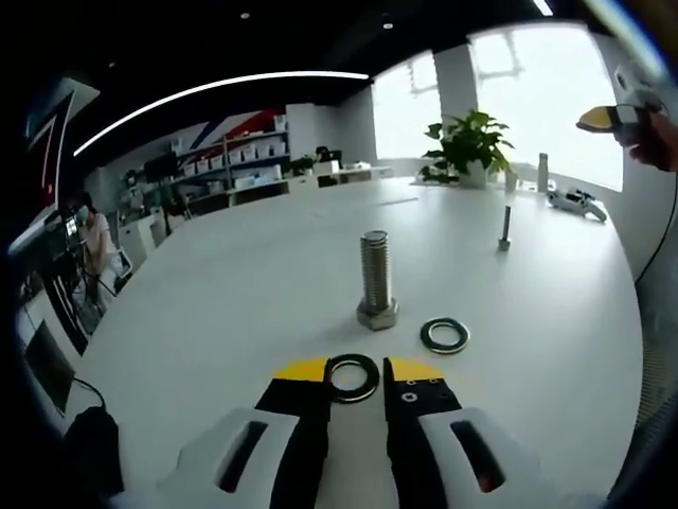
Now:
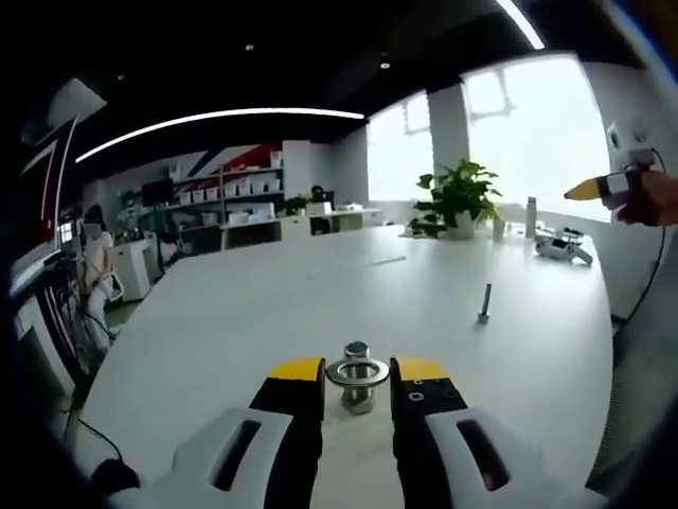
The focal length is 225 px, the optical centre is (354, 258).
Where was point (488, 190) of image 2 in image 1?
[499, 141]
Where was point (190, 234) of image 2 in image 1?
[197, 205]
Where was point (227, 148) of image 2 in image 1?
[229, 117]
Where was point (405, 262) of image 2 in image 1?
[417, 202]
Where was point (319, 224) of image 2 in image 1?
[327, 184]
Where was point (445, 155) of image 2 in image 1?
[454, 113]
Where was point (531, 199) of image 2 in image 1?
[542, 156]
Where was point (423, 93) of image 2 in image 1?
[429, 53]
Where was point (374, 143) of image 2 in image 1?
[380, 103]
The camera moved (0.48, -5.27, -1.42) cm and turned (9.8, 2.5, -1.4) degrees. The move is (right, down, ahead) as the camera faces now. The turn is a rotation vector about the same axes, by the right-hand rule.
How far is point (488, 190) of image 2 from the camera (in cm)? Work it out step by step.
In image 1: (499, 141)
Lens distortion: too large to triangulate
Depth by eye ≈ 81.8 cm
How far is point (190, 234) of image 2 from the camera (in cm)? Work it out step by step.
In image 1: (197, 205)
Lens distortion: too large to triangulate
Depth by eye ≈ 413.1 cm
